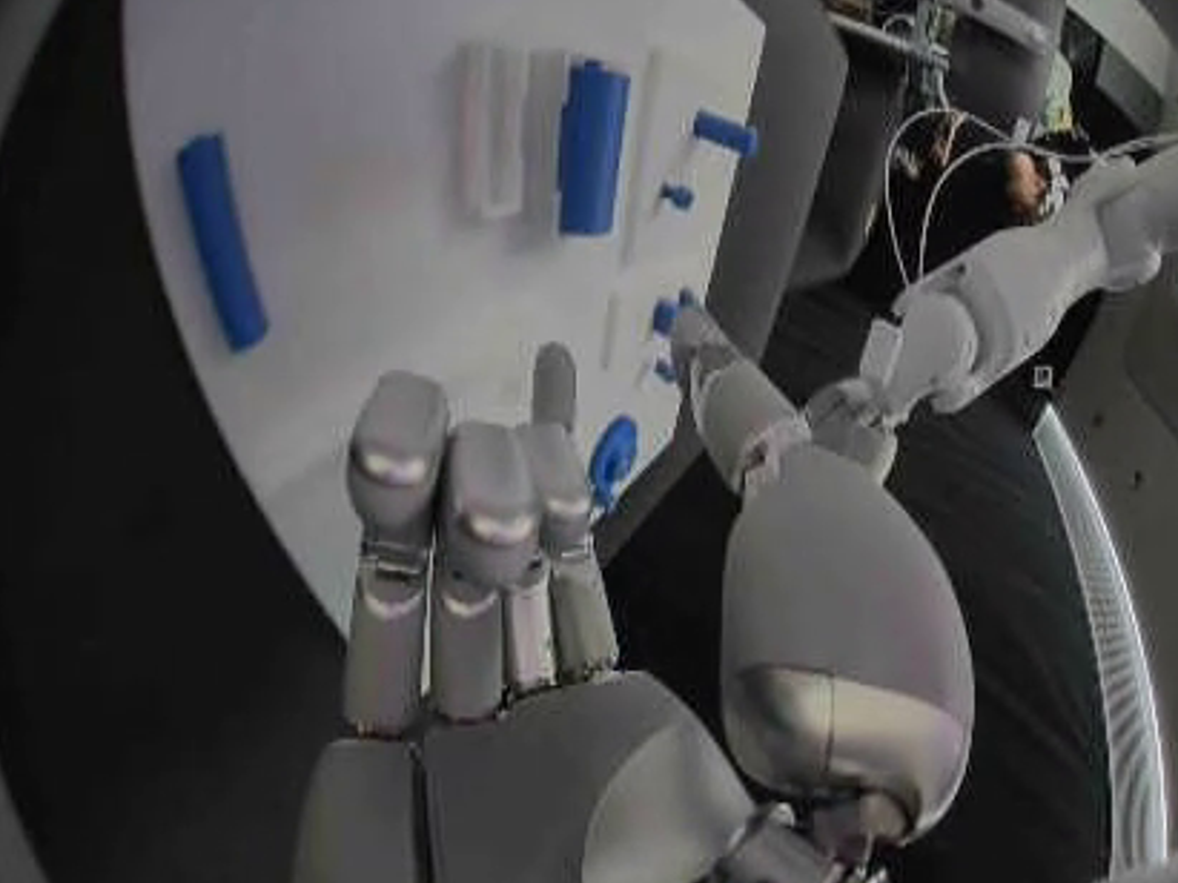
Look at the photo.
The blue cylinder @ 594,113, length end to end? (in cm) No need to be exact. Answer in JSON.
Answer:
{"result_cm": 6}
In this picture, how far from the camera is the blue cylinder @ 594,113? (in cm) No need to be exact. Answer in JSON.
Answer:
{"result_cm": 14}
